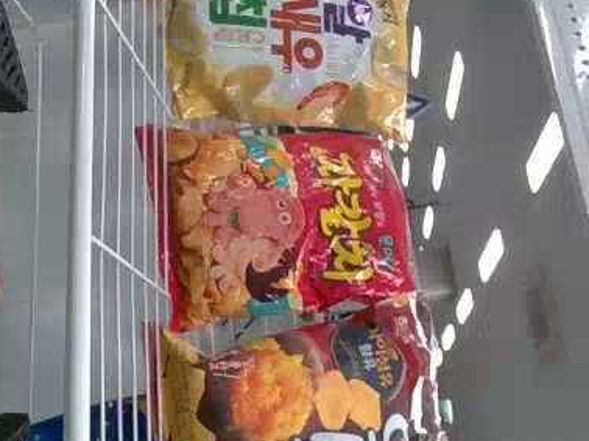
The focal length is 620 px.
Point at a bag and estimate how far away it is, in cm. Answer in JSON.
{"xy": [281, 41], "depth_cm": 53.5}
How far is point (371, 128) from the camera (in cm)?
57.8
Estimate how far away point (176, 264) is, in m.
0.470
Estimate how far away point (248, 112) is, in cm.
54.3
